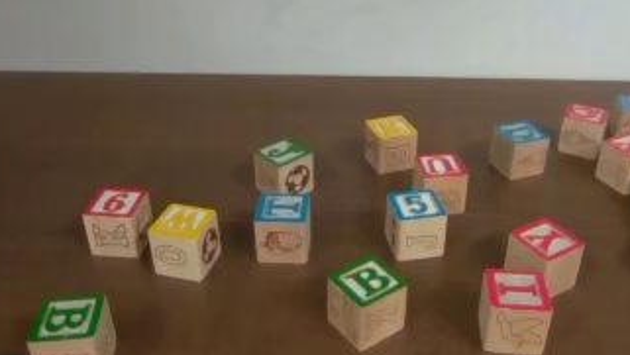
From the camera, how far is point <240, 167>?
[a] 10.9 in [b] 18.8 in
b
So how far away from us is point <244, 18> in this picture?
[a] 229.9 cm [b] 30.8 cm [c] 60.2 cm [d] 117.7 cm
c
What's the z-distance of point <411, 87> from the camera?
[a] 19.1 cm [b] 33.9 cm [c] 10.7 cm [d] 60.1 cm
d
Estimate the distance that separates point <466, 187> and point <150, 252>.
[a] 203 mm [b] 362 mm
a
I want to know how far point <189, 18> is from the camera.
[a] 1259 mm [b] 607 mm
b
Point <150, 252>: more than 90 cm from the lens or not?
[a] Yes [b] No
b
